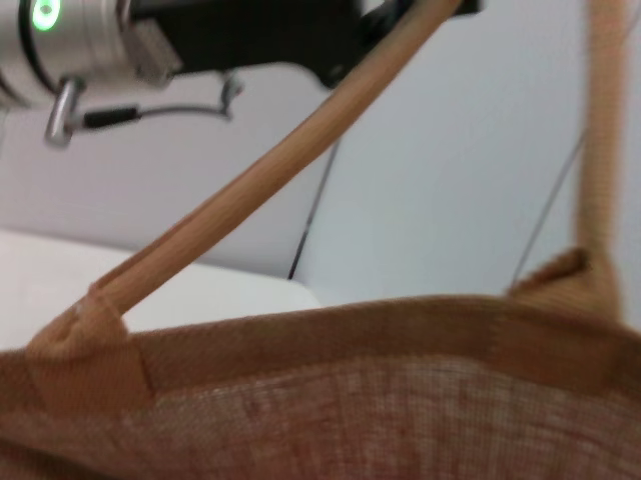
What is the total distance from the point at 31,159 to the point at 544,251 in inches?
22.65

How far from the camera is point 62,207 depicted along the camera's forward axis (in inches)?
29.76

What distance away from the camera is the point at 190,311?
2.177 ft

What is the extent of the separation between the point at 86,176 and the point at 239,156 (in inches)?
7.69

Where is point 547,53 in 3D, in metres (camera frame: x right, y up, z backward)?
(0.189, 0.161, -0.525)

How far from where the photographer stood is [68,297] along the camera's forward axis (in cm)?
59.7

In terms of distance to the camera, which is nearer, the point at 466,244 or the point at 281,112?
the point at 466,244

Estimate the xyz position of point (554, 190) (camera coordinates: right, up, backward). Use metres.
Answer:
(0.182, 0.041, -0.491)

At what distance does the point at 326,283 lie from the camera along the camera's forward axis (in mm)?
817

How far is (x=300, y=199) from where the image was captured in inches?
34.22

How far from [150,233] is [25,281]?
0.755 ft

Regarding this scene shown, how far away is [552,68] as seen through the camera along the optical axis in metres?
0.517

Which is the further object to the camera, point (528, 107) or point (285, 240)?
point (285, 240)

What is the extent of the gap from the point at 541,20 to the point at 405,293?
29.4 centimetres

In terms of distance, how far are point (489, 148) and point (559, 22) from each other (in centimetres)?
12.0

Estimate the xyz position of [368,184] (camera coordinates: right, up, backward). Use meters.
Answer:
(0.051, 0.072, -0.764)

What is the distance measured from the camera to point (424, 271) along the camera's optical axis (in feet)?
2.062

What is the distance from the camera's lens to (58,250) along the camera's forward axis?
694 mm

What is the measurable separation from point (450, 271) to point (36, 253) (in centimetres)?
44.4

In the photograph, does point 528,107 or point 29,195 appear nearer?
point 528,107

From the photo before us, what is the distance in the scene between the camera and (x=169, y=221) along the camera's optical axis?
817mm
